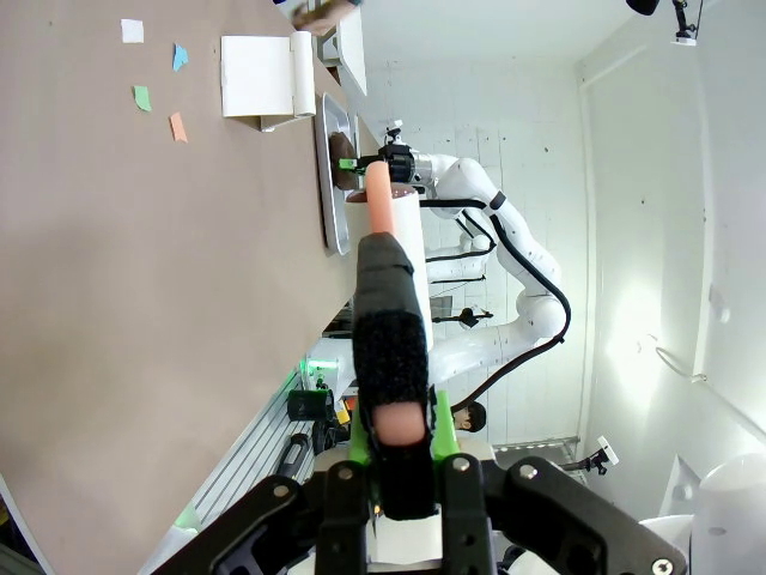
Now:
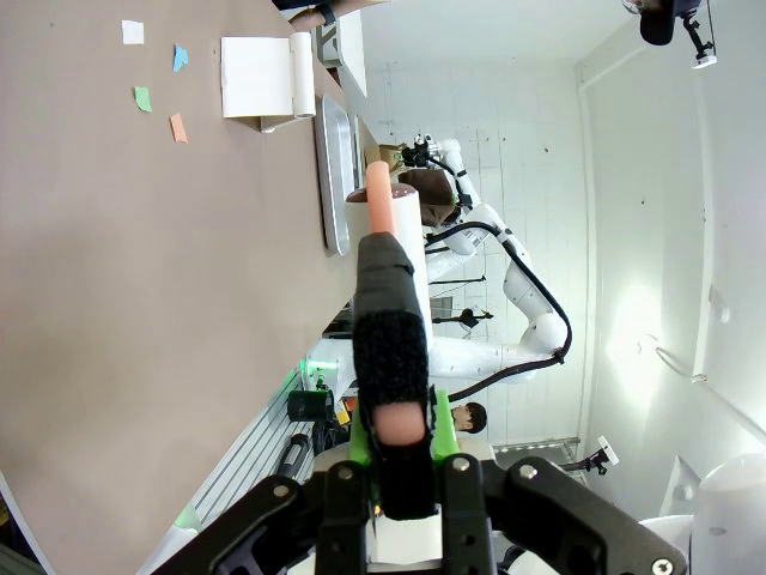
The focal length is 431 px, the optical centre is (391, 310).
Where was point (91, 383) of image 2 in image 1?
[90, 384]
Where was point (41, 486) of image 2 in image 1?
[40, 488]
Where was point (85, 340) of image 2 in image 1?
[84, 341]
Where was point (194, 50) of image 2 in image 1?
[194, 50]
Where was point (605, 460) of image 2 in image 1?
[604, 460]
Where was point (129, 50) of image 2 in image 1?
[129, 49]
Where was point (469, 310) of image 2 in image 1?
[469, 310]
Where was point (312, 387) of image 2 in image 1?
[312, 386]
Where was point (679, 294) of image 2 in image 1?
[679, 293]
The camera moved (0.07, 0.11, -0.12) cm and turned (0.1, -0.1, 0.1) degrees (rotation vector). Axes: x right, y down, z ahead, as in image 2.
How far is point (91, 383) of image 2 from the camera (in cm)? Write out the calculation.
Match in image 1: (90, 384)
Lens distortion: too large to triangulate
Estimated depth ≈ 23.3 cm
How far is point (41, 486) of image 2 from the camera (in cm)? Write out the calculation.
Match in image 1: (40, 488)
Lens distortion: too large to triangulate
Estimated depth ≈ 17.2 cm
